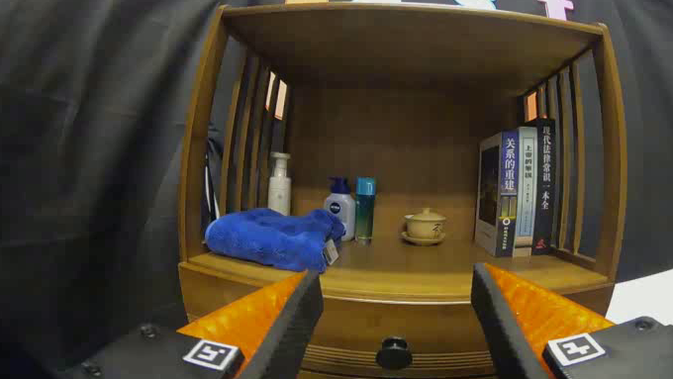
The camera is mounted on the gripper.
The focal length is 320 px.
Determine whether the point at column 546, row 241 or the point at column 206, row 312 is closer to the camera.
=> the point at column 206, row 312
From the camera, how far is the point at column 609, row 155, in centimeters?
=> 31.1 cm
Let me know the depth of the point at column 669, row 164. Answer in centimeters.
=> 70.3 cm
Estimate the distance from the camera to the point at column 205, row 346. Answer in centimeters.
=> 8.0 cm
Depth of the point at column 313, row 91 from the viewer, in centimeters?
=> 74.4 cm
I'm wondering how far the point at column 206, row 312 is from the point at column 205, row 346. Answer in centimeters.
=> 37.2 cm
